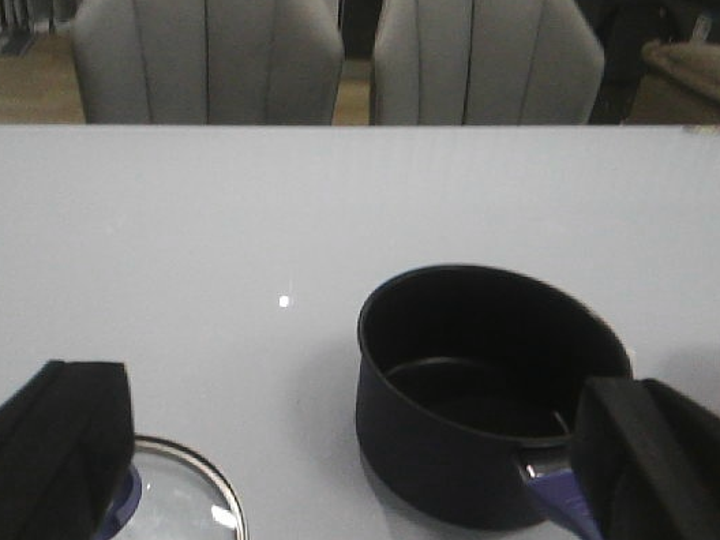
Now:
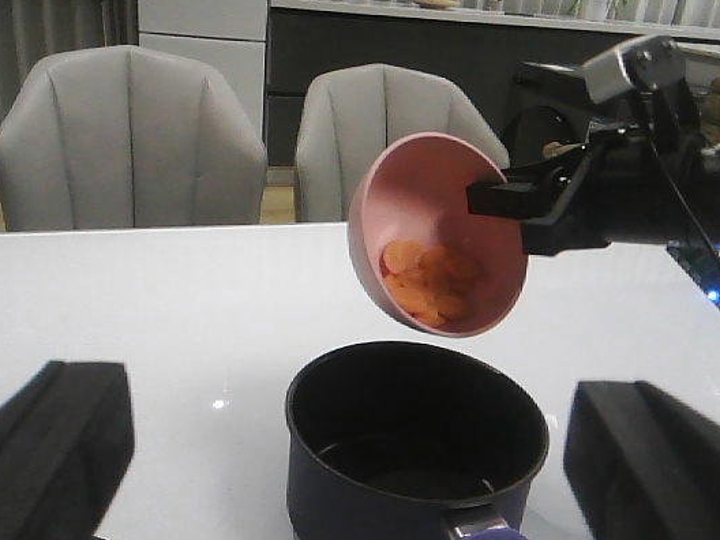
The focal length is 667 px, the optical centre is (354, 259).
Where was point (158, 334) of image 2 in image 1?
[231, 238]
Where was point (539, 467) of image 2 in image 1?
hidden
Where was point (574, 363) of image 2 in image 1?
[661, 292]
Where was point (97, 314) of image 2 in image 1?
[172, 214]
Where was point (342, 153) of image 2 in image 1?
[423, 48]
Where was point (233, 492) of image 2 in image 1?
[302, 404]
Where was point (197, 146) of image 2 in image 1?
[272, 37]
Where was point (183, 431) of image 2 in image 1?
[254, 339]
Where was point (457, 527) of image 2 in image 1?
[529, 465]
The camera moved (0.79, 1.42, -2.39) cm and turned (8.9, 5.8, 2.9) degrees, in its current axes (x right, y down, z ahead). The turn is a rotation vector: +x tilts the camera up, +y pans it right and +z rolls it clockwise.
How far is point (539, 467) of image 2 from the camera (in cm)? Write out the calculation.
Match in image 1: hidden, so can't triangulate
Depth by eye ≈ 39.1 cm
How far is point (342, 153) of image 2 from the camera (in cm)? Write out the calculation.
Match in image 1: (423, 48)
Lens distortion: small
Corrected for the turn = (423, 48) rotated by (-8.9, -5.8, -2.9) degrees = (346, 157)
Parallax in x = 346 − 342 = 4 px, too small to triangulate
Depth by eye ≈ 137.8 cm
